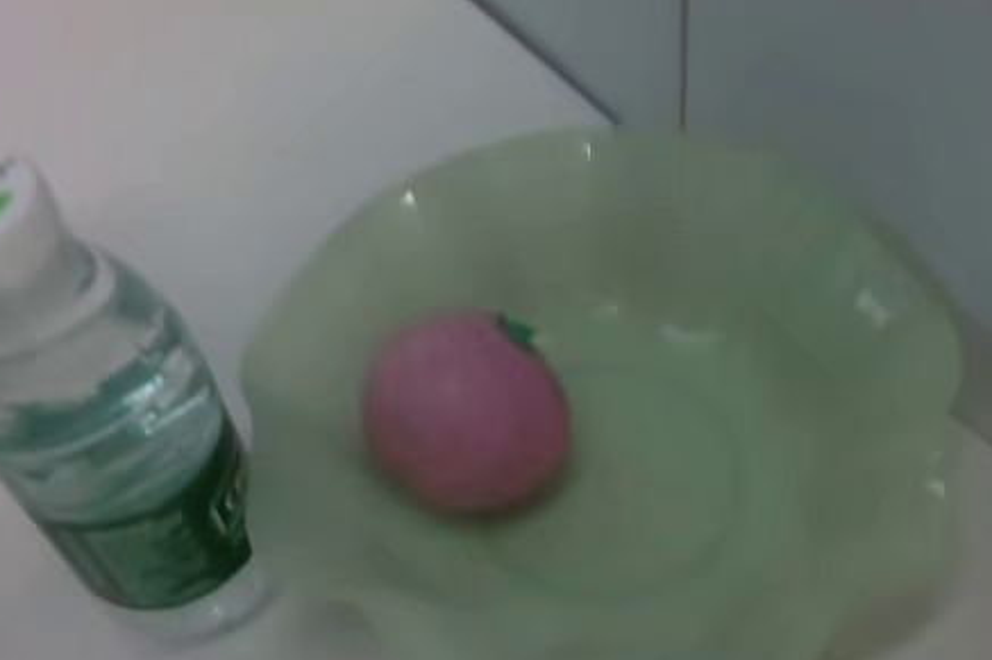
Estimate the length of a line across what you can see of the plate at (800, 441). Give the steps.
Real size: about 20.8 cm
Edge pixels: (253, 418), (948, 435)
Size in the image = sqrt((948 - 253)^2 + (435 - 418)^2) = 695 px
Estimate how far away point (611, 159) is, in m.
0.469
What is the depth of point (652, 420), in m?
0.469
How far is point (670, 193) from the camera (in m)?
0.468
